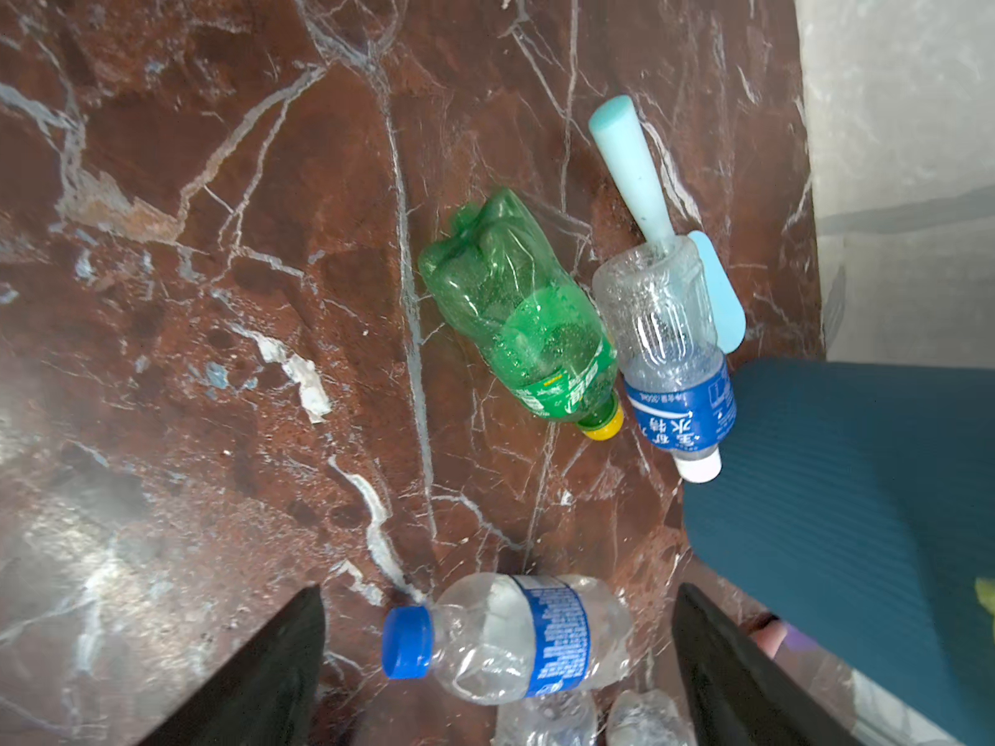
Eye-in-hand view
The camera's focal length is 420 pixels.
Using pixel coordinates with the origin at the top-left corner, does the crushed green bottle located at (500, 286) have a smaller x value than the white cap located at (699, 470)? Return JSON.

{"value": "yes"}

Sliding the camera sideways to get the white cap located at (699, 470) out of the shot quickest, which way should it move, right or left? Return JSON.

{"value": "left"}

Would it be incorrect to say the white cap located at (699, 470) sits farther from the lens than the crushed green bottle located at (500, 286)? Return JSON.

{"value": "no"}

If a tool sits on the left side of the blue-labelled bottle located at (650, 286) in the camera's view and pushes it sideways, will the blue-labelled bottle located at (650, 286) move away from the gripper? Return JSON.

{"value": "yes"}

In the camera's view, would moving the gripper a little to the right bring it sideways nearer to the blue-labelled bottle located at (650, 286)? Return JSON.

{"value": "yes"}

